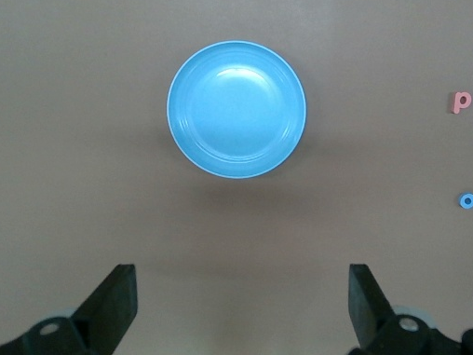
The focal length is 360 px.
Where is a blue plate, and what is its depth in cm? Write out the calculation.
Position in the image: (236, 108)
Edge pixels: (168, 109), (305, 109)
Size in the image = 305 - 168 = 137 px
True size: about 19.6 cm
Distance from the camera = focal length * true size / size in the image = 360 * 19.6 / 137 = 51.5 cm
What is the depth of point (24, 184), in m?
0.55
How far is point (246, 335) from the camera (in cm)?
61.1
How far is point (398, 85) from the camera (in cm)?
53.5
